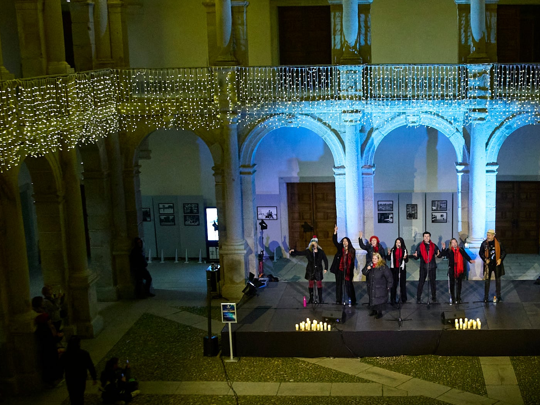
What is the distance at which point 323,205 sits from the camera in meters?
25.7

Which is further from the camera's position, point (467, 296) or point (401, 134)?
point (401, 134)

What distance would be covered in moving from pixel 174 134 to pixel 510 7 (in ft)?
34.5

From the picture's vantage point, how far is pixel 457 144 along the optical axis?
2164 centimetres

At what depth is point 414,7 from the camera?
79.3 feet

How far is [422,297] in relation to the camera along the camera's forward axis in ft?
63.6

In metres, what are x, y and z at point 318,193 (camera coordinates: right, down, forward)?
(1.49, -0.26, 25.71)

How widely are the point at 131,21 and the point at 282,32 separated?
4.32 meters

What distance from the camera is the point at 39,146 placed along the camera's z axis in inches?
678

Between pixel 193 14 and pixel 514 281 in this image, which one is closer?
pixel 514 281

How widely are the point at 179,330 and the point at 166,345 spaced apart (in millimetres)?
1041

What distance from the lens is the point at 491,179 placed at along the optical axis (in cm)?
2146

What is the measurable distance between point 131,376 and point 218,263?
665cm

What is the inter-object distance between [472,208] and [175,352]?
8.66 meters

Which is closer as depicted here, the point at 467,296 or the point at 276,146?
the point at 467,296

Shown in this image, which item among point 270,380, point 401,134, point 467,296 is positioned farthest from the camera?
point 401,134

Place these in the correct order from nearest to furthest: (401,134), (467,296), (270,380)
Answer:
(270,380), (467,296), (401,134)

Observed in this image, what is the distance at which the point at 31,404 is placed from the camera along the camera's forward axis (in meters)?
15.9

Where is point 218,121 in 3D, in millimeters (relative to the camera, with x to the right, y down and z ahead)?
(-1242, -2018, 21748)

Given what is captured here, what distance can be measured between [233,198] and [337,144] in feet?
9.84

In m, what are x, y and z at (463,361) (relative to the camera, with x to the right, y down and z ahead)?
(3.90, 3.21, 16.61)

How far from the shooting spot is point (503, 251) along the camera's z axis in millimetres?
24057

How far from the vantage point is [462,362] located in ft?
54.3
